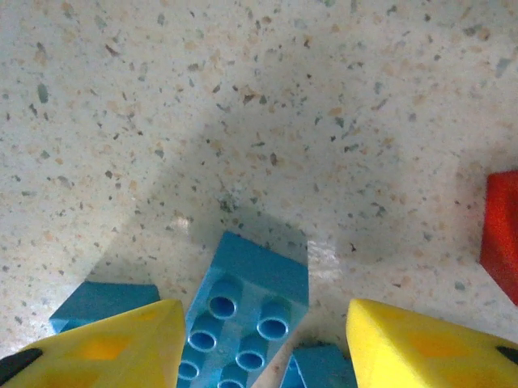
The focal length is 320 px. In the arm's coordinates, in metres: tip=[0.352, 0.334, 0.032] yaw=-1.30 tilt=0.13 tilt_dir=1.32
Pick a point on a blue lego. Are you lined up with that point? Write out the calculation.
Blue lego: pixel (248, 305)
Where the gripper would land: (264, 314)
Offset right in the picture ≈ -0.005 m
Offset up in the picture ≈ 0.001 m
Picture right, in the arm's axes = (cos(yaw), sin(yaw)) = (cos(-1.30), sin(-1.30)) = (0.267, -0.964)
Picture up, in the arm's axes = (-sin(yaw), cos(yaw)) = (0.964, 0.267)
Move = offset right · picture right + offset up · picture up = -0.005 · (0.267, -0.964) + 0.001 · (0.964, 0.267) = (0.000, 0.005) m
Target = tip + move = (0.352, 0.334) + (0.000, 0.005) = (0.352, 0.339) m
Length of the move = √(0.000² + 0.005²) = 0.005 m
Lined up (within 0.02 m)? 0.005 < 0.02, so yes
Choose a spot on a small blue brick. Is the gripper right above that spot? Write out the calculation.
Small blue brick: pixel (320, 367)
Where the gripper would land: (264, 314)
Offset right in the picture ≈ 0.019 m
Offset up in the picture ≈ -0.033 m
Picture right, in the arm's axes = (cos(yaw), sin(yaw)) = (cos(-1.30), sin(-1.30)) = (0.267, -0.964)
Picture up, in the arm's axes = (-sin(yaw), cos(yaw)) = (0.964, 0.267)
Move = offset right · picture right + offset up · picture up = 0.019 · (0.267, -0.964) + (-0.033) · (0.964, 0.267) = (-0.027, -0.027) m
Target = tip + move = (0.352, 0.334) + (-0.027, -0.027) = (0.325, 0.307) m
Length of the move = √((-0.027)² + (-0.027)²) = 0.038 m
Lined up (within 0.02 m)? 0.038 ≥ 0.02, so no
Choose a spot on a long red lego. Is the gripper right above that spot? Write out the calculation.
Long red lego: pixel (498, 254)
Where the gripper would land: (264, 314)
Offset right in the picture ≈ 0.065 m
Offset up in the picture ≈ 0.017 m
Picture right, in the arm's axes = (cos(yaw), sin(yaw)) = (cos(-1.30), sin(-1.30)) = (0.267, -0.964)
Picture up, in the arm's axes = (-sin(yaw), cos(yaw)) = (0.964, 0.267)
Move = offset right · picture right + offset up · picture up = 0.065 · (0.267, -0.964) + 0.017 · (0.964, 0.267) = (0.034, -0.058) m
Target = tip + move = (0.352, 0.334) + (0.034, -0.058) = (0.386, 0.276) m
Length of the move = √(0.034² + (-0.058)²) = 0.067 m
Lined up (within 0.02 m)? 0.067 ≥ 0.02, so no
